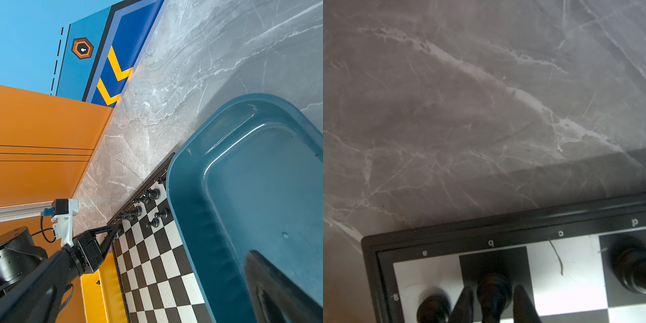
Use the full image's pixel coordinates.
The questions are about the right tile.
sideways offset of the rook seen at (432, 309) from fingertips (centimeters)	left: 3
